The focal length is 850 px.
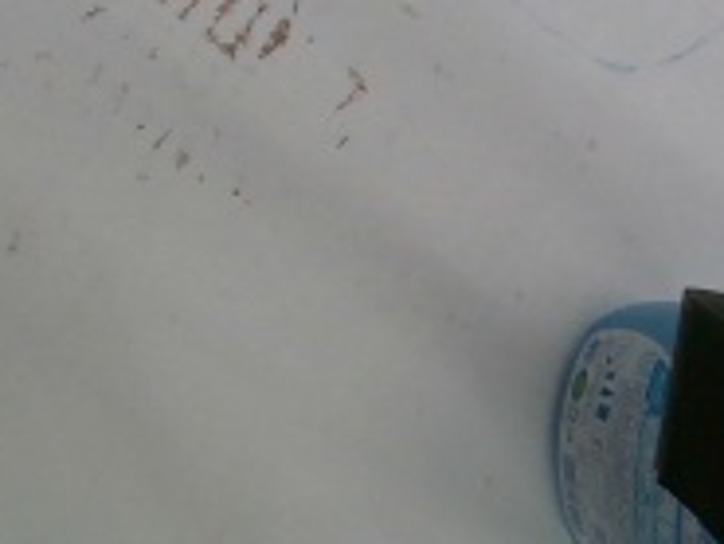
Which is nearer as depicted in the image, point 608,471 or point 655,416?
point 655,416

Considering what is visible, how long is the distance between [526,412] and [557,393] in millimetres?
13

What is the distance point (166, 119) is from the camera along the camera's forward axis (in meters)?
0.299

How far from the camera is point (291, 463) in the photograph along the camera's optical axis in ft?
0.973

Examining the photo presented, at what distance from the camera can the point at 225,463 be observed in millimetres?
295

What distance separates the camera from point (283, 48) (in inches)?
11.92

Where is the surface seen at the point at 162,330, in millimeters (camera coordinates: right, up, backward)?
(-71, -21, -296)

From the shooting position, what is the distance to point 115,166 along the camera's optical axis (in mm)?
297

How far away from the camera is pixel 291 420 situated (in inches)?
11.71

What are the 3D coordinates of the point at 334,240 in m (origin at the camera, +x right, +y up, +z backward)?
(-0.011, 0.011, -0.301)

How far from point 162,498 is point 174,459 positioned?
0.047 feet

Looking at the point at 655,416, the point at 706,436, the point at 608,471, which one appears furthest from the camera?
the point at 608,471

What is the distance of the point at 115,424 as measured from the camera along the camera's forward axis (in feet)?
0.961

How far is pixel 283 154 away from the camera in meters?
0.301

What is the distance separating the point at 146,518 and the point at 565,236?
176 mm

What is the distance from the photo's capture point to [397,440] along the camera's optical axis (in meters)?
0.300

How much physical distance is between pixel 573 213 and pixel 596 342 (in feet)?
0.156

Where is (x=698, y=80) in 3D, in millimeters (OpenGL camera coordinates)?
(113, 66, -311)

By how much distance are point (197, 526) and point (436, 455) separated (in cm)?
8.7

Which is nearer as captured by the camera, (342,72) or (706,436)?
(706,436)

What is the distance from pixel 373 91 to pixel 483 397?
0.113 metres

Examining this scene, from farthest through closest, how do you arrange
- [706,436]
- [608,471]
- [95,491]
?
1. [95,491]
2. [608,471]
3. [706,436]

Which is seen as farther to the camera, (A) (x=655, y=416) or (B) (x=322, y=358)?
(B) (x=322, y=358)
